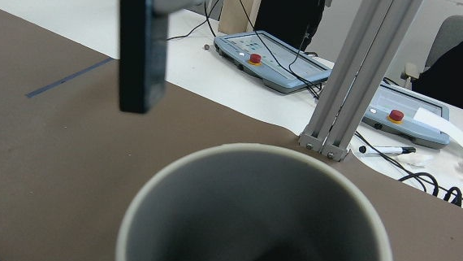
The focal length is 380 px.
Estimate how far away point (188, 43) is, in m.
1.081
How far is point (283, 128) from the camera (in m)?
0.592
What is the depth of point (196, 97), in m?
0.629
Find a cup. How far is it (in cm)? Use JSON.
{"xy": [245, 237], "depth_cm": 16.0}
